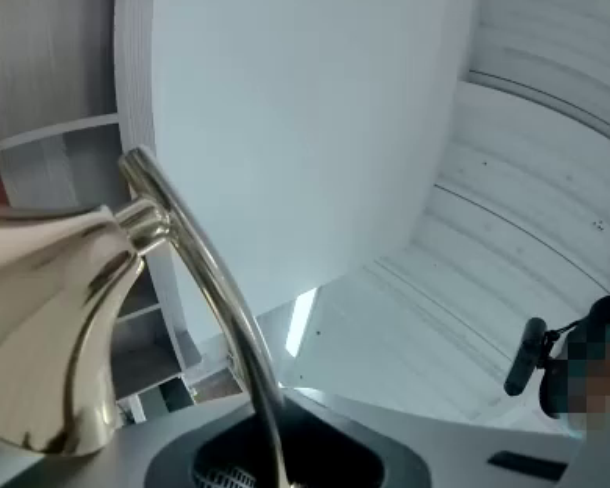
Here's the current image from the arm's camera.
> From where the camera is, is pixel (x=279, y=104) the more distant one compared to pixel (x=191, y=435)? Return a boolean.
true
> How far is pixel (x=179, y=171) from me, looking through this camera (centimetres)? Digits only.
42.4
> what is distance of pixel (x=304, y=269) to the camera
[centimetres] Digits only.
87.8
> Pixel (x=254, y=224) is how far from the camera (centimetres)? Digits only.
62.7
